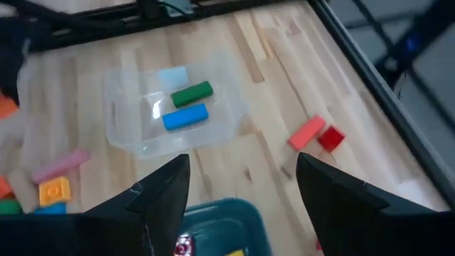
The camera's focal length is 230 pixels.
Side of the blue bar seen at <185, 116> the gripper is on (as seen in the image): right
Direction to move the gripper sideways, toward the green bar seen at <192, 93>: left.
